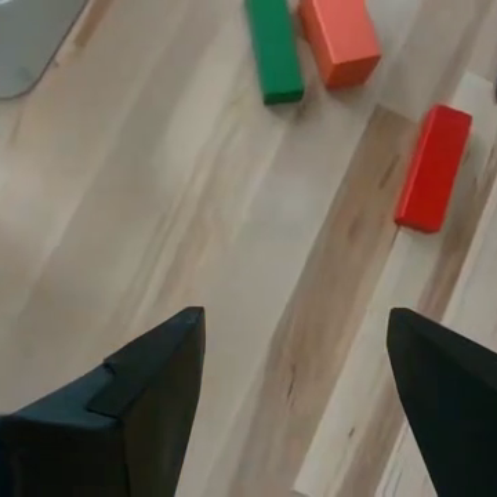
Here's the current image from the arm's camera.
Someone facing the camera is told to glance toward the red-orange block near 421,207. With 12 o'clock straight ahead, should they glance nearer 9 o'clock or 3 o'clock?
9 o'clock
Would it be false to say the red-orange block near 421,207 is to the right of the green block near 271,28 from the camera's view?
no
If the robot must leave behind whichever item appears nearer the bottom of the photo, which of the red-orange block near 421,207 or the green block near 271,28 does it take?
the green block
